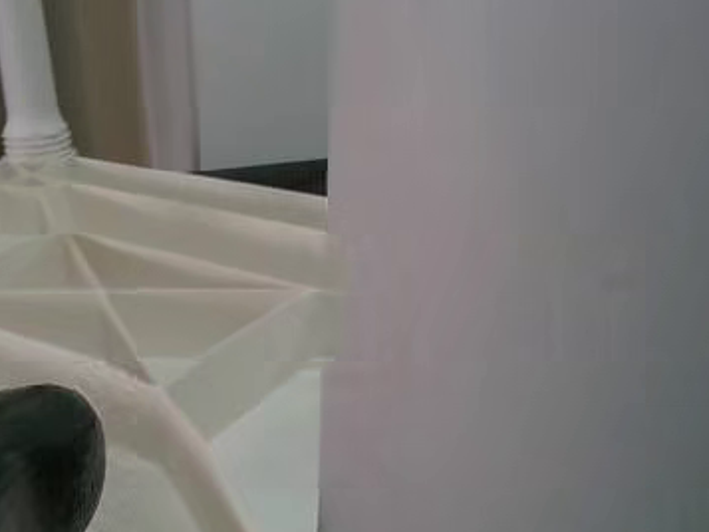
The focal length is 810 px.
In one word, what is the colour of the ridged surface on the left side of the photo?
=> Cream
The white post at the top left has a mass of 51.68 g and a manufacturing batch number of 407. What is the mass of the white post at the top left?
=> 51.68 g
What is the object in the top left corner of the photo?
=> It is a white, post-like object with rings around its base.
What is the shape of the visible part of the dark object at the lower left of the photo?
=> Rounded, like an oval
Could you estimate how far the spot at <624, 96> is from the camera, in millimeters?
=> The range from the camera to the spot at <624, 96> is 55 mm.
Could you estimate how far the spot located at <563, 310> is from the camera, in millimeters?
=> The z-distance from the camera to the spot located at <563, 310> is 58 mm.
